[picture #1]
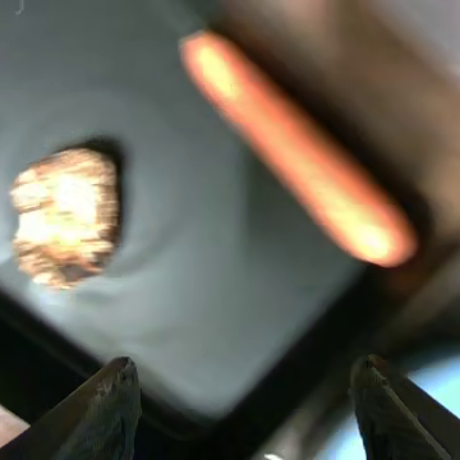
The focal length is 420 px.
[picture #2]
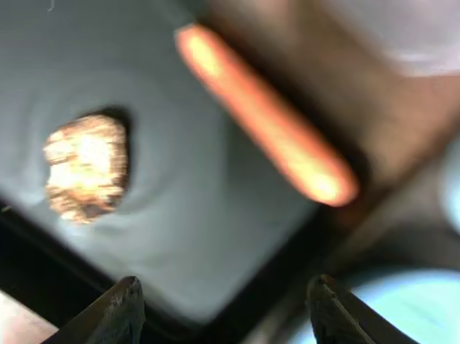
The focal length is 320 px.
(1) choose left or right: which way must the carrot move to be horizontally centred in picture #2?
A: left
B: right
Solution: A
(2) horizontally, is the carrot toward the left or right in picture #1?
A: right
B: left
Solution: A
